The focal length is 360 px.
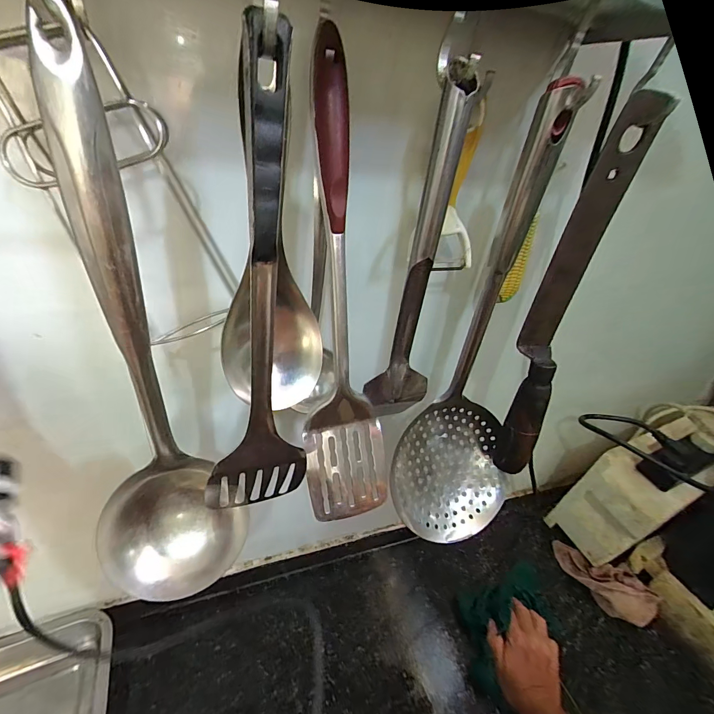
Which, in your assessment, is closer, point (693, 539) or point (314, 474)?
point (314, 474)

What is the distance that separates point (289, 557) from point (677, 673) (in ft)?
2.054

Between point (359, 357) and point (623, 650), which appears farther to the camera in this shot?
point (623, 650)

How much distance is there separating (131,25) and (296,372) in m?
0.233

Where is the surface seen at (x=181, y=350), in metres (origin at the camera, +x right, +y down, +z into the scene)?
(-0.163, -0.007, 0.336)

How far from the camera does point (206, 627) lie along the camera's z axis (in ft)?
1.658

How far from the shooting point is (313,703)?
46.0 centimetres

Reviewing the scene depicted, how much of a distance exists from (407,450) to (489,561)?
408 millimetres

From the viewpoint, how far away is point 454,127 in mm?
199

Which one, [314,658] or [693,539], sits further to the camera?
[693,539]

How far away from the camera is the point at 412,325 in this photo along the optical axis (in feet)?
0.934

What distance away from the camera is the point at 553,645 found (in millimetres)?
526

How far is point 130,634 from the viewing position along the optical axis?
0.479m

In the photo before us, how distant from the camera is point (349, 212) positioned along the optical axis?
334mm

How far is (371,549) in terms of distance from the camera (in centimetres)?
63.9

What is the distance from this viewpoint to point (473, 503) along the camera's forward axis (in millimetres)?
413

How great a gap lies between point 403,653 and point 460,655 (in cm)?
8.2

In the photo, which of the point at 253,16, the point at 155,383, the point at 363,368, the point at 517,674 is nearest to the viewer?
the point at 253,16

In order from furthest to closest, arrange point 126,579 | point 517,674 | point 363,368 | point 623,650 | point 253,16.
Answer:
point 623,650 > point 517,674 > point 363,368 > point 126,579 > point 253,16

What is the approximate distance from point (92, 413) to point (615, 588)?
0.804 m

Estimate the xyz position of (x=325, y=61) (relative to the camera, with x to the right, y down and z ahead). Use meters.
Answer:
(-0.019, -0.182, 0.222)

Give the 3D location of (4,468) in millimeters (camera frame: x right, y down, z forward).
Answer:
(-216, 68, 223)

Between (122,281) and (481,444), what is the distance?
377 mm
